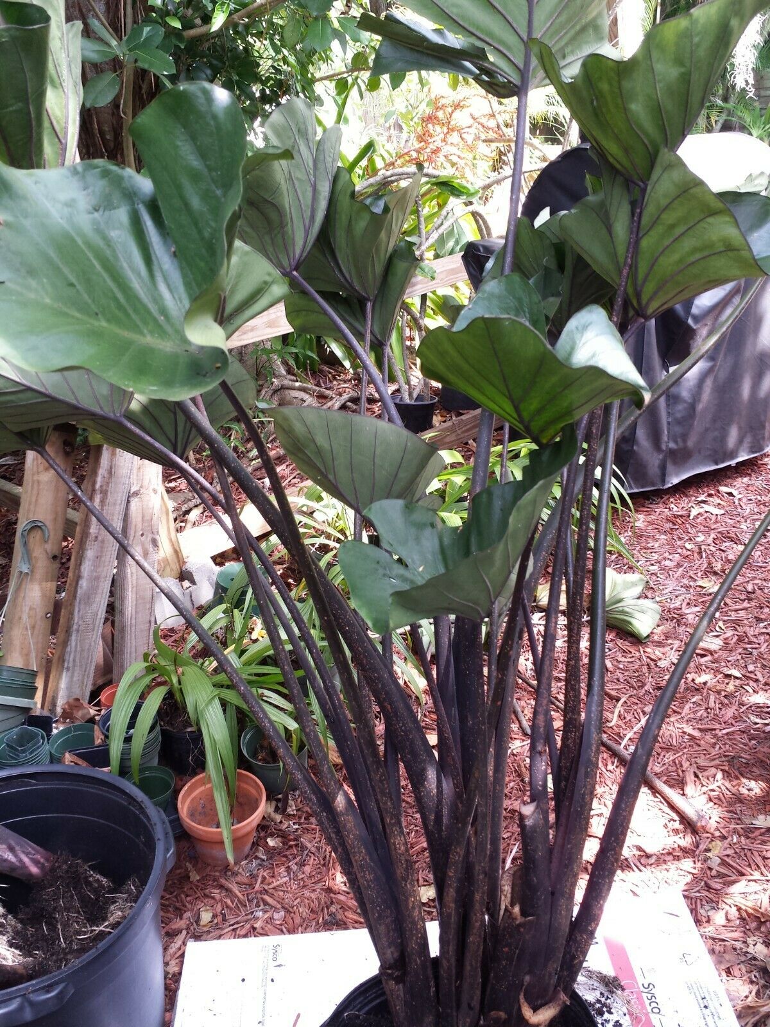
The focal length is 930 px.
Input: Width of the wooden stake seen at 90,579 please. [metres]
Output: 0.09 m
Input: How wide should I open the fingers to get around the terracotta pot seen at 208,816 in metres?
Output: 0.16 m
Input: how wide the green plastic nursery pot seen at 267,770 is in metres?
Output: 0.14 m
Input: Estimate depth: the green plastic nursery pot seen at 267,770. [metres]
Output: 1.78 m
